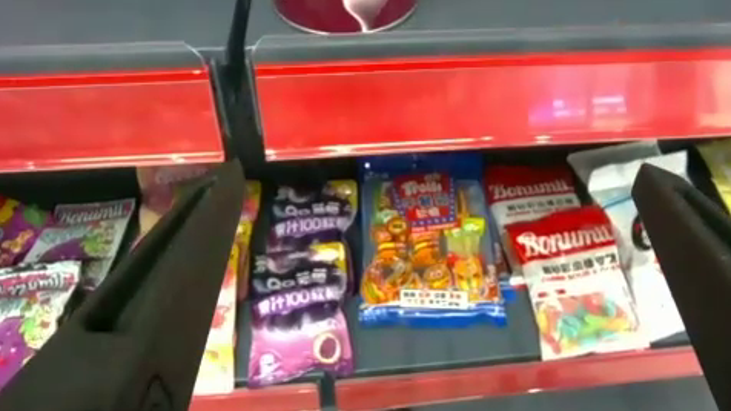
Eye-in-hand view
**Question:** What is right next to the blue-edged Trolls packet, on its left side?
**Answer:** Purple candy packets are next to it on the left.

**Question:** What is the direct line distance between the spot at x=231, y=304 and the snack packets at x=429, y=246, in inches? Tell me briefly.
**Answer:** roughly 9.1 inches

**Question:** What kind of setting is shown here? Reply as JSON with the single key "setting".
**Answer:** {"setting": "store shelf"}

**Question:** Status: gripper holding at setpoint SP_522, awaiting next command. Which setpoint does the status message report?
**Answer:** SP_522

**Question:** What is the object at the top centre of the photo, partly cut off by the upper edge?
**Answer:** A round dark red item with a pale patch

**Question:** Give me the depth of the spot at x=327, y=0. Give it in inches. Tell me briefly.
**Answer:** Somewhere near 7.9 inches.

